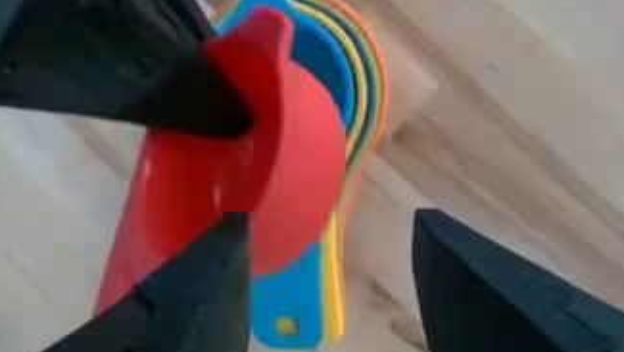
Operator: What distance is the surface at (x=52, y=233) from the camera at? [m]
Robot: 0.333 meters
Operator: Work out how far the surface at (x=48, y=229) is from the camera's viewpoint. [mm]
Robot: 333 millimeters
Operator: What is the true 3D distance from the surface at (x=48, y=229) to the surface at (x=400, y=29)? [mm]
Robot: 213 millimeters
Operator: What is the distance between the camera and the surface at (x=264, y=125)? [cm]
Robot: 16.6 centimeters
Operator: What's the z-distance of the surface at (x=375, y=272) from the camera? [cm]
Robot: 30.2 centimeters
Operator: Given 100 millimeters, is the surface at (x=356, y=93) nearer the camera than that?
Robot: no
